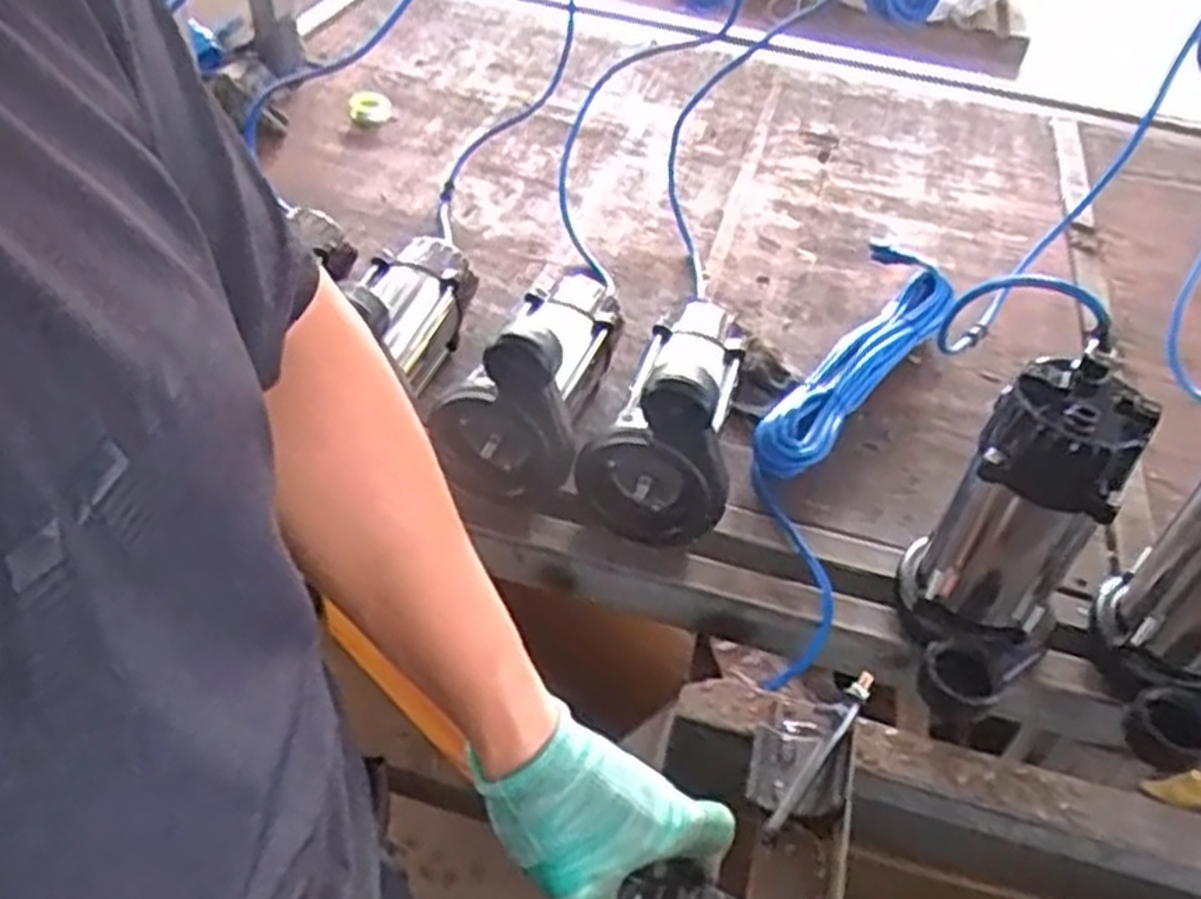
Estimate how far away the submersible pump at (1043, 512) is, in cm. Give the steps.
Opposite edges: (1105, 352), (926, 701)
Real size ≈ 27.4 cm
Apparent size = √((1105 - 926)² + (701 - 352)²) = 392 px
Focal length ≈ 980 px
Distance from the camera = focal length × real size / apparent size = 980 × 27.4 / 392 = 68.5 cm
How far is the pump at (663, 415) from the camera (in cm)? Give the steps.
Opposite edges: (731, 316), (607, 529)
Real size ≈ 21.2 cm
Apparent size = √((731 - 607)² + (529 - 316)²) = 246 px
Distance from the camera = focal length × real size / apparent size = 980 × 21.2 / 246 = 84.5 cm
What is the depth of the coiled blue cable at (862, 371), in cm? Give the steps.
Opposite edges: (918, 255), (777, 479)
Real size ≈ 26.6 cm
Apparent size = √((918 - 777)² + (479 - 255)²) = 265 px
Distance from the camera = focal length × real size / apparent size = 980 × 26.6 / 265 = 98.4 cm
